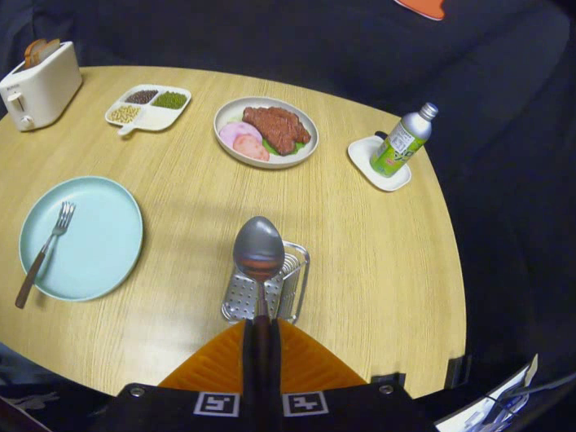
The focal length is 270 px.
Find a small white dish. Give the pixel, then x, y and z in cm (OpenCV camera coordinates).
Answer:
(366,156), at (16.4, -14.1, 52.5)

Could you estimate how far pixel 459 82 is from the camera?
23.43 inches

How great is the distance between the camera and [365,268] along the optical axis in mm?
394

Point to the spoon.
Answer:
(258,247)

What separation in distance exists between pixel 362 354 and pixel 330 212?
260mm

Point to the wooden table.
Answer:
[386,267]

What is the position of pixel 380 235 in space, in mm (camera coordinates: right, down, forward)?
(158, 39, 435)

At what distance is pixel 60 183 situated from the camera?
290 millimetres

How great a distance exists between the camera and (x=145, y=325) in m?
0.266

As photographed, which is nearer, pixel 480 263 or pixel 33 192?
pixel 33 192

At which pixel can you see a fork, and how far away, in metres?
(45,251), 0.250 metres

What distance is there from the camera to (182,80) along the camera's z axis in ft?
1.743

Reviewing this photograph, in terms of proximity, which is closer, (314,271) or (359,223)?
(314,271)

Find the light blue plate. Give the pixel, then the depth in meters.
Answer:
[101,235], 0.302 meters

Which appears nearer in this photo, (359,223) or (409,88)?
(359,223)

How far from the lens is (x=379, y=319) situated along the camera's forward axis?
1.159 feet

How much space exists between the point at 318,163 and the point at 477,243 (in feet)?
1.968

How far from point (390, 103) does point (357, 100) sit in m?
0.111

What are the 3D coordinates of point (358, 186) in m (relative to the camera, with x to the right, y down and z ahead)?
(0.132, -0.063, 0.482)

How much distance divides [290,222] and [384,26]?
0.632 m

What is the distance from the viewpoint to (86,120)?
39.6cm

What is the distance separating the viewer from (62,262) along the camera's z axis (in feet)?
0.865

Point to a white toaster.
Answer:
(40, 85)
